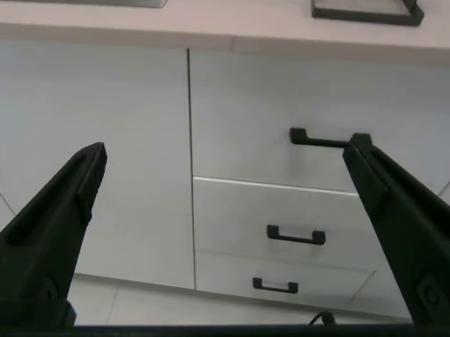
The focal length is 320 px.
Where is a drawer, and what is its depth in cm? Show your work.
Location: (226, 272)
Edges: (196, 271), (358, 290)
Apparent span = √((358 - 196)² + (290 - 271)²) = 163 px
Physical span ≈ 36.4 cm
Distance from the camera = focal length · physical span / apparent span = 320 · 36.4 / 163 = 71.5 cm
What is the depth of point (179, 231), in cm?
62.5
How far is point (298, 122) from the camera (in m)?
0.429
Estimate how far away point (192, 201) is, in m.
0.562
